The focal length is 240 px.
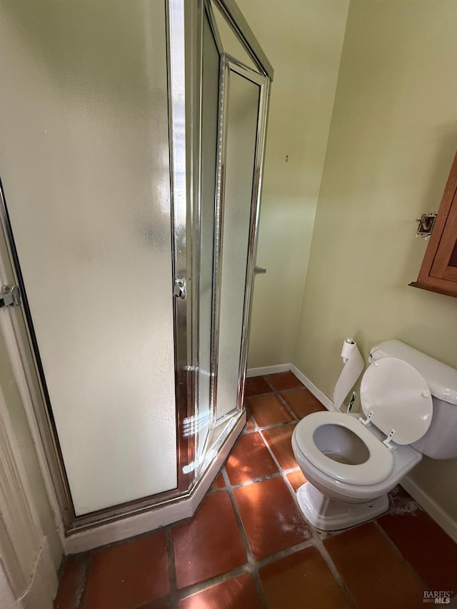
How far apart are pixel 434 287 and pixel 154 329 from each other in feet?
4.09

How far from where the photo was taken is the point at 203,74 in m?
0.76

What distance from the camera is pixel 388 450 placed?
1.11 meters

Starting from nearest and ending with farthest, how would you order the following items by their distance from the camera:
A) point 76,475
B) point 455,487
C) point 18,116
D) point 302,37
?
point 18,116 → point 76,475 → point 455,487 → point 302,37

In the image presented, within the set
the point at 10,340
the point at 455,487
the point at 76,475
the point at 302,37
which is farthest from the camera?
the point at 302,37

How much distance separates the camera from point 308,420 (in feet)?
4.05

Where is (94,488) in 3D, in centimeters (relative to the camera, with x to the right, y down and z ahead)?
(-53, 74, 96)

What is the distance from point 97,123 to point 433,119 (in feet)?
4.78

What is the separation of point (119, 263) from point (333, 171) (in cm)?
169

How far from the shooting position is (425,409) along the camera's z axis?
1047 mm

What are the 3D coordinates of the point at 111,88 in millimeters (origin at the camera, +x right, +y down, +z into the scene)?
(-309, -573, 638)

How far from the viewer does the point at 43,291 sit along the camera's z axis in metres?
0.71

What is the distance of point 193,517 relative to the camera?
3.77 ft

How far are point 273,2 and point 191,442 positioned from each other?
2.47 m

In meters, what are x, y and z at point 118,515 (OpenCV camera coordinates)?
(-0.46, 0.89, 1.02)

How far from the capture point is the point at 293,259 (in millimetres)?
2012

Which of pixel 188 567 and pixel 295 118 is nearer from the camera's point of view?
pixel 188 567

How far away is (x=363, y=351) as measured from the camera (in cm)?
157

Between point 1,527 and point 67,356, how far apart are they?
1.49ft

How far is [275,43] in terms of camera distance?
1.51 metres

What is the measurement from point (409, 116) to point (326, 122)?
65 cm

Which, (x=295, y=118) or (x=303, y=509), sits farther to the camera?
(x=295, y=118)
